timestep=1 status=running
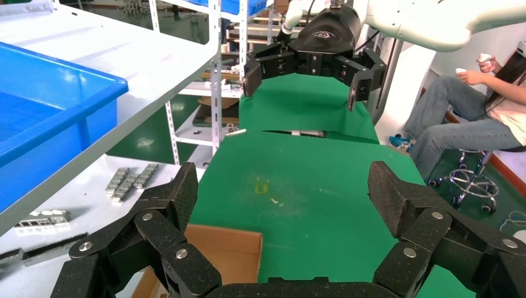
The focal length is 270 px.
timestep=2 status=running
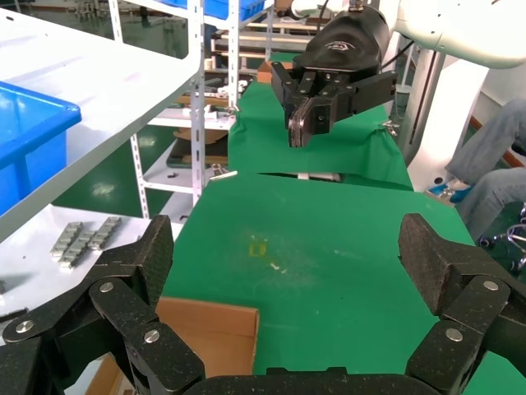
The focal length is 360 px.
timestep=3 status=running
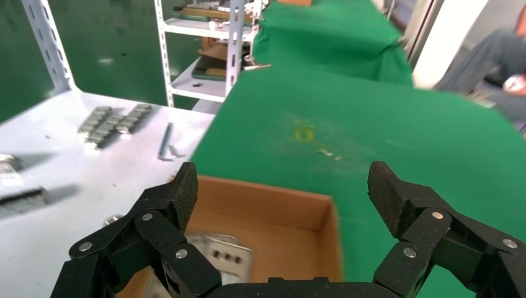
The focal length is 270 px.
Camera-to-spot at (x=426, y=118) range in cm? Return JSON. {"value_cm": 56.6}
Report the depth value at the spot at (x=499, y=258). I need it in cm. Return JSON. {"value_cm": 8.6}
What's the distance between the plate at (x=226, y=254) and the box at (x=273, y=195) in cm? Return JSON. {"value_cm": 8.0}
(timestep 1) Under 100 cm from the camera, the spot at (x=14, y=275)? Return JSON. {"value": true}
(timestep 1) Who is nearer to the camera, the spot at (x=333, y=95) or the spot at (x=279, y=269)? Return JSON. {"value": "spot at (x=279, y=269)"}
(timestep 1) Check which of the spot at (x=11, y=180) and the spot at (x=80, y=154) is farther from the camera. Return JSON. {"value": "spot at (x=80, y=154)"}
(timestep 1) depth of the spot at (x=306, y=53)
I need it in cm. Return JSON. {"value_cm": 31.6}
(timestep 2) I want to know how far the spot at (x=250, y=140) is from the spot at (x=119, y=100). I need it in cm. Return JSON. {"value_cm": 89.7}
